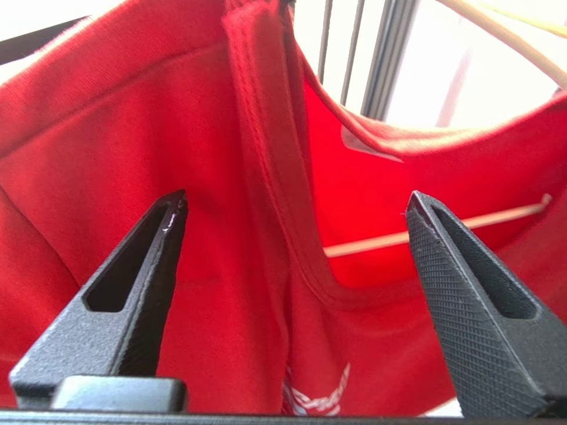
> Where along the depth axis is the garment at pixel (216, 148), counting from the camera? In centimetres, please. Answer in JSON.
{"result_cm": 15.6}
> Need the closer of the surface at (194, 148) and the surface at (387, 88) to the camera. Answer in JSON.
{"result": "surface at (194, 148)"}
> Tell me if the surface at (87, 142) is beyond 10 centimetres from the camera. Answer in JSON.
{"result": true}
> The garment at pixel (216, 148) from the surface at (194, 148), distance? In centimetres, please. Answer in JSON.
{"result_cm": 0.9}
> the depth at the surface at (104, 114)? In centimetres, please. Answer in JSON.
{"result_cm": 14.6}
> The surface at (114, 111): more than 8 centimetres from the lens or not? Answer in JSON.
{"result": true}
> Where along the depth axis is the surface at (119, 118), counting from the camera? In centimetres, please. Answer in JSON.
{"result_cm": 14.8}
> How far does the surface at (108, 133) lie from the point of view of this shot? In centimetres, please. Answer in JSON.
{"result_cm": 14.8}
